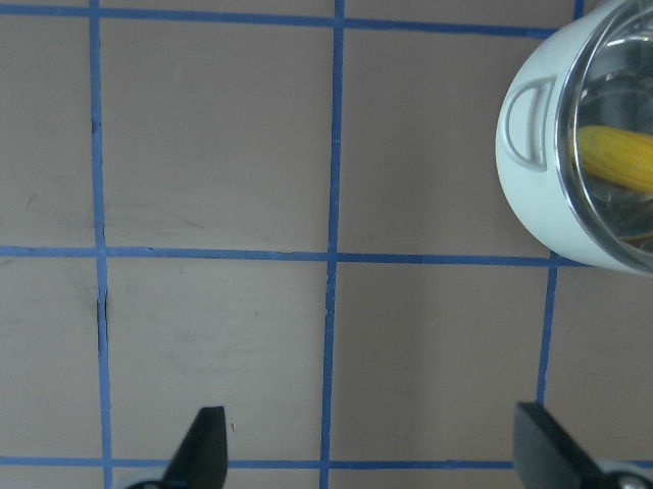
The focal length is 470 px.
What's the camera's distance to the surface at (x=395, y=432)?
0.527 m
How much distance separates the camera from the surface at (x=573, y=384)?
0.528 m
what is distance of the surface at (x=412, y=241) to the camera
0.500 m
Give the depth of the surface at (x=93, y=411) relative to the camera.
0.510 m
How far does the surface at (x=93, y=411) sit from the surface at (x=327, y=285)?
0.288 m
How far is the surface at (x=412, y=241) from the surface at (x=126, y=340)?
0.322 m
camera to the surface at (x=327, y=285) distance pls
0.502 m
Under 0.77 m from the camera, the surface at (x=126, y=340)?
yes
